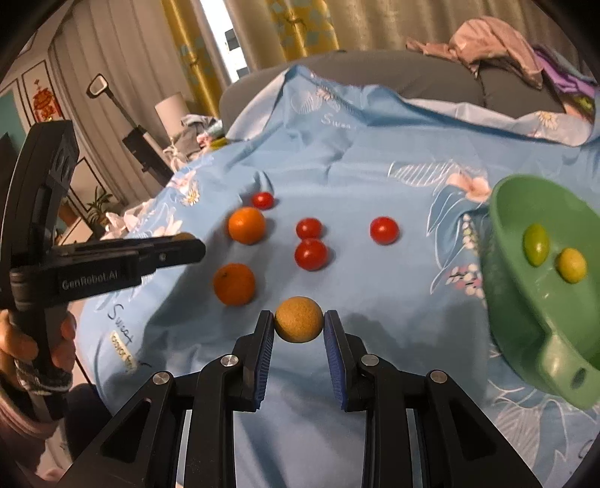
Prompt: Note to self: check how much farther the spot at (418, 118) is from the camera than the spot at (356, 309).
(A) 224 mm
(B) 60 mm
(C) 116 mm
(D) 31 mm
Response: (A)

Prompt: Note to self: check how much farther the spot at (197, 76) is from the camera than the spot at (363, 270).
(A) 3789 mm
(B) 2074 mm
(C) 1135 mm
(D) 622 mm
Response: (D)

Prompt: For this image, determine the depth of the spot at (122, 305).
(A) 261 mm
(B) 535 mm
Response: (A)

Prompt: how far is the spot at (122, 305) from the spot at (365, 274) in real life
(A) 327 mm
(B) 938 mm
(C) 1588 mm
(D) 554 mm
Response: (A)

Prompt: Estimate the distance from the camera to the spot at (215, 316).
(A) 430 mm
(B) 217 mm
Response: (B)

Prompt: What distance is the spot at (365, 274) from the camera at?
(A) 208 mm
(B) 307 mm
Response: (A)

